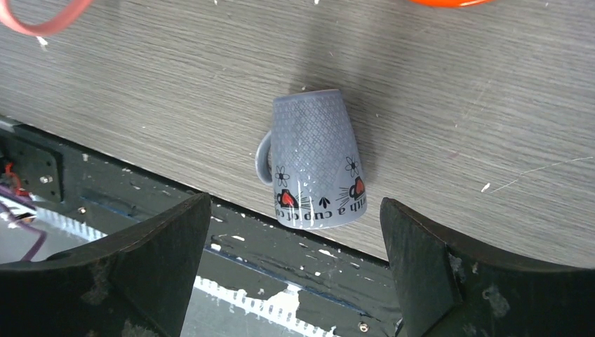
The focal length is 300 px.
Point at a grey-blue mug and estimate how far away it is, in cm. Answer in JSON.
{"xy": [313, 175], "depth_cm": 19.4}
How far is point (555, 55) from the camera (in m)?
0.187
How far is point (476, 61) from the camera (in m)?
0.200
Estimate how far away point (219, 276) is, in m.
0.345
